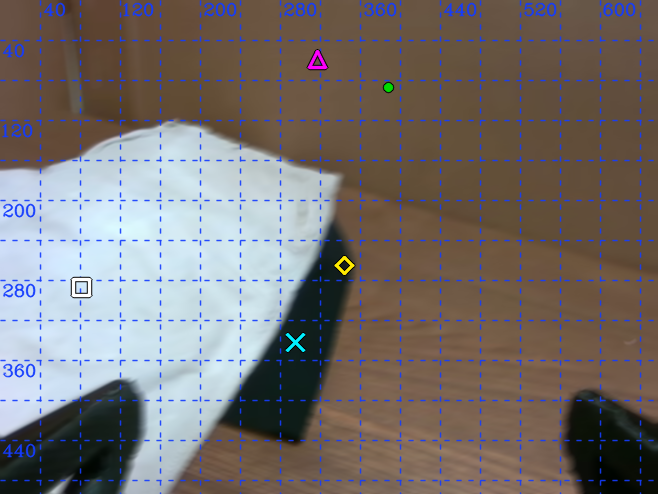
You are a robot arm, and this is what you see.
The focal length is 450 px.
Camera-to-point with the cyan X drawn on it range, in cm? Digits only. 33.9
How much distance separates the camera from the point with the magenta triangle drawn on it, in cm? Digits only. 54.8
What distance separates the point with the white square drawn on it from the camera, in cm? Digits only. 30.9
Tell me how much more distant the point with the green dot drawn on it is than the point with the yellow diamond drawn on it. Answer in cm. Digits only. 9.8
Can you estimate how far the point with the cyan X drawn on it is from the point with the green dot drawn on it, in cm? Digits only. 35.0
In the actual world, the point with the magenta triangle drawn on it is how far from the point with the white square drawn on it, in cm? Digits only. 38.2
